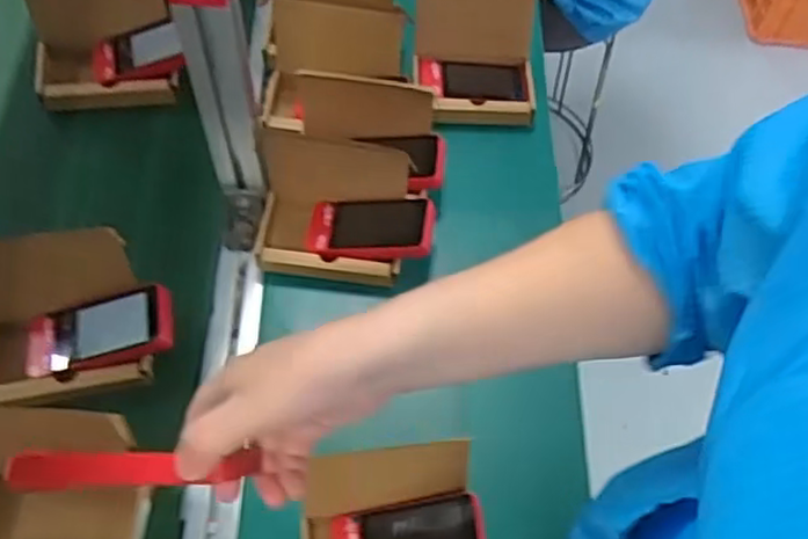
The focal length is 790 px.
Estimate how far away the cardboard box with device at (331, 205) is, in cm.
74.9
